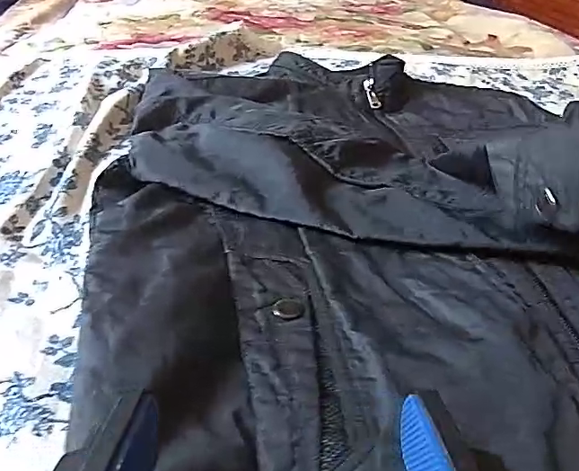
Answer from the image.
1. Give an estimate of the distance between the surface at (365, 241) and the surface at (227, 355). Give it in cm.
It comes to 14.7 centimetres.
2. What's the z-distance of the surface at (365, 241) from the camera (cm)?
35.3 centimetres from the camera.
3. Could you tell me how far apart the surface at (193, 333) and the surface at (33, 336) really are (cm)?
Somewhere around 8.8 centimetres.
